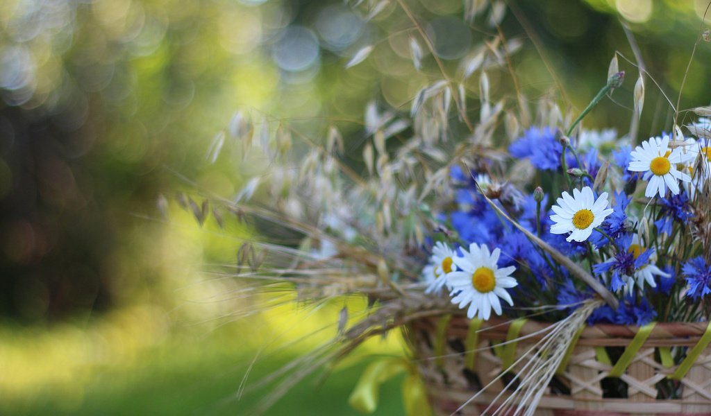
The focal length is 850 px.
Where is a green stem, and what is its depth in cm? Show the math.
Location: (598, 97)
Endpoints: (565, 135), (623, 71)
Apparent size = √((623 - 565)² + (135 - 71)²) = 86 px
Real size ≈ 4.7 cm
Depth = focal length × real size / apparent size = 850 × 4.7 / 86 = 46.5 cm
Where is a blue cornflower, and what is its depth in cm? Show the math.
Location: (629, 265)
Endpoints: (593, 265), (668, 274)
Apparent size = √((668 - 593)² + (274 - 265)²) = 76 px
Real size ≈ 4.1 cm
Depth = focal length × real size / apparent size = 850 × 4.1 / 76 = 45.9 cm
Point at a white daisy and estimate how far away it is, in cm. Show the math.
Location: (480, 281)
Endpoints: (474, 243), (486, 319)
Apparent size = √((486 - 474)² + (319 - 243)²) = 77 px
Real size ≈ 4.4 cm
Depth = focal length × real size / apparent size = 850 × 4.4 / 77 = 48.6 cm
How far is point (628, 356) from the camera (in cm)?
46.6
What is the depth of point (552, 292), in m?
0.51
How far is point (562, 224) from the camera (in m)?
0.45
